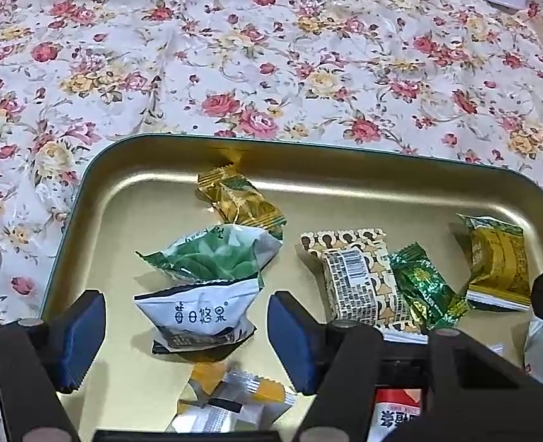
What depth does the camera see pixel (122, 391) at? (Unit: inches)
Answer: 8.5 in
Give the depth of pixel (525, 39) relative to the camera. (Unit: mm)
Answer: 471 mm
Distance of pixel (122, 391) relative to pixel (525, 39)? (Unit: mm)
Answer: 543 mm
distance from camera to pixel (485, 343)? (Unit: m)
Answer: 0.255 m
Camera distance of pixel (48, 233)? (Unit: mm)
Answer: 267 mm
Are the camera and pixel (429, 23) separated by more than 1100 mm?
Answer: no
